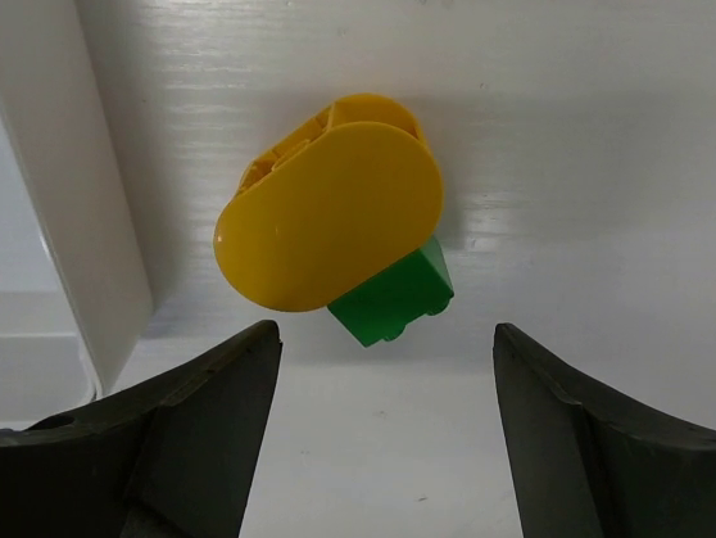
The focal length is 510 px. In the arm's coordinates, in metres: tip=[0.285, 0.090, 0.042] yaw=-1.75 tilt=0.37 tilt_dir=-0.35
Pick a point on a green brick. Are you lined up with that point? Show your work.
Green brick: at (395, 301)
Where the gripper would land: (384, 333)
Offset right in the image ≈ 0.004 m
Offset up in the image ≈ 0.012 m
Image right, in the arm's axes = (cos(yaw), sin(yaw)) = (cos(-1.75), sin(-1.75)) = (-0.178, -0.984)
Image up, in the arm's axes = (-sin(yaw), cos(yaw)) = (0.984, -0.178)
Move = offset right × image right + offset up × image up = 0.004 × (-0.178, -0.984) + 0.012 × (0.984, -0.178) = (0.011, -0.006) m
New position = tip + move = (0.285, 0.090) + (0.011, -0.006) = (0.296, 0.084) m
Length of the move = √(0.011² + (-0.006)²) = 0.013 m
Lined up (within 0.02 m)? 0.013 < 0.02, so yes
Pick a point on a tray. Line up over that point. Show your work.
Tray: at (99, 221)
Where the gripper would land: (384, 333)
Offset right in the image ≈ -0.076 m
Offset up in the image ≈ 0.035 m
Image right, in the arm's axes = (cos(yaw), sin(yaw)) = (cos(-1.75), sin(-1.75)) = (-0.178, -0.984)
Image up, in the arm's axes = (-sin(yaw), cos(yaw)) = (0.984, -0.178)
Move = offset right × image right + offset up × image up = -0.076 × (-0.178, -0.984) + 0.035 × (0.984, -0.178) = (0.048, 0.069) m
New position = tip + move = (0.285, 0.090) + (0.048, 0.069) = (0.333, 0.159) m
Length of the move = √(0.048² + 0.069²) = 0.084 m
Already lined up (within 0.02 m)? 0.084 ≥ 0.02, so no
